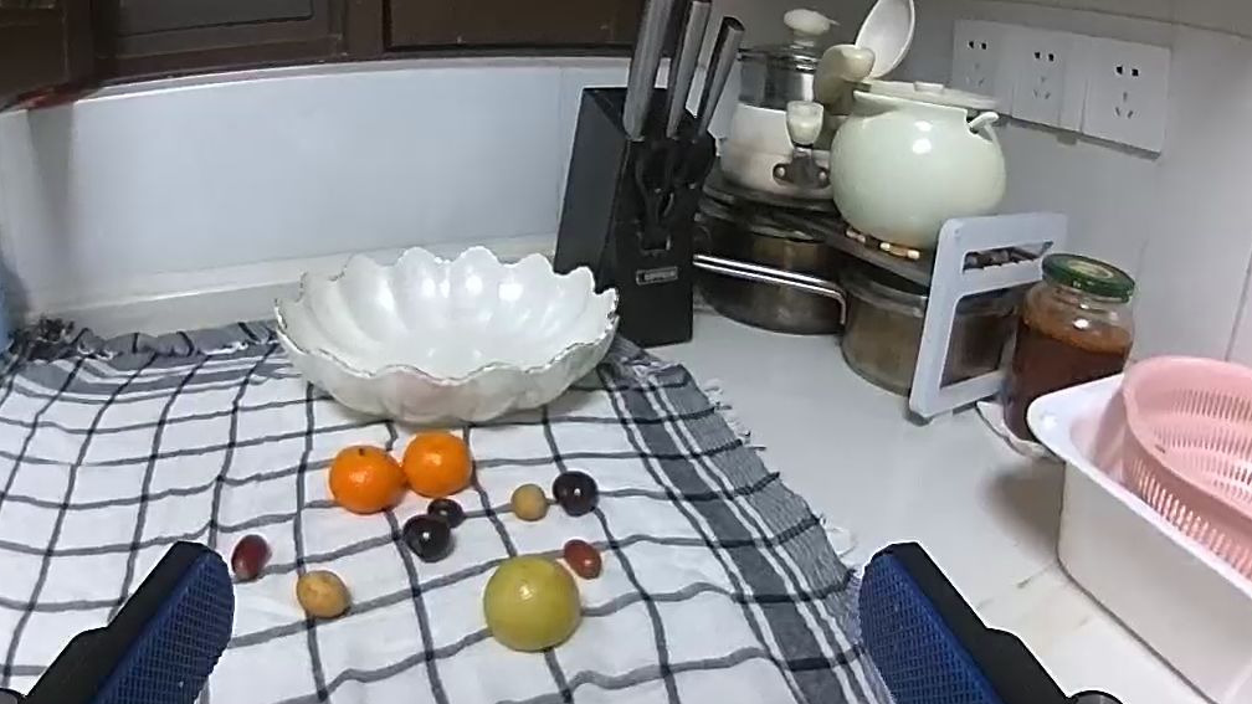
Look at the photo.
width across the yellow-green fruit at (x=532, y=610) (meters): 0.05
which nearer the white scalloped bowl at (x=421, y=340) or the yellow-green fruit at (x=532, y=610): yellow-green fruit
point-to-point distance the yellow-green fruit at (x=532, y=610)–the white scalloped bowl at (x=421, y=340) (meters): 0.39
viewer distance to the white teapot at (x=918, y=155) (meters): 0.54
